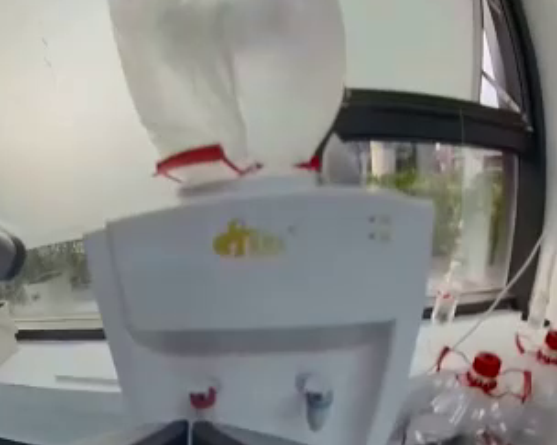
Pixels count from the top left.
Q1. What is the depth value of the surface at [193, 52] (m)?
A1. 0.234

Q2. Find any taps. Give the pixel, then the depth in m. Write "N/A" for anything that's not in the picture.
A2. [314, 407], 0.236 m

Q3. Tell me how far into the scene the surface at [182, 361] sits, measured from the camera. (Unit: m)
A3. 0.226

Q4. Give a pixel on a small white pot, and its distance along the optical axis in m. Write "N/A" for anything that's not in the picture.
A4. N/A

